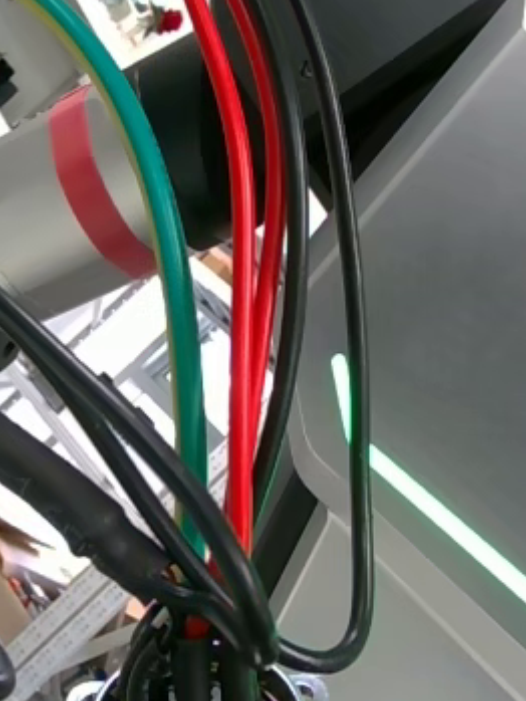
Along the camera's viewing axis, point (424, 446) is 17.3 cm out.
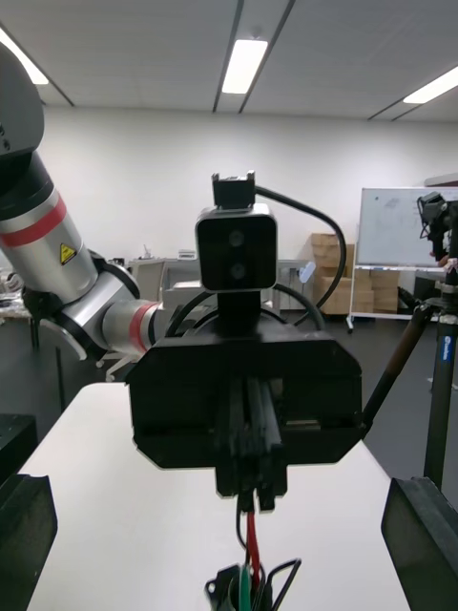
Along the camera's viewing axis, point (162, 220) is 506.8 cm out.
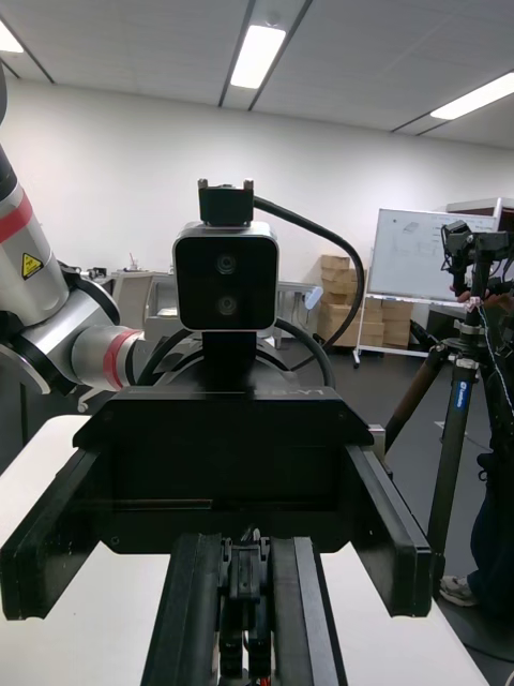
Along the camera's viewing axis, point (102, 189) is 478.8 cm out.
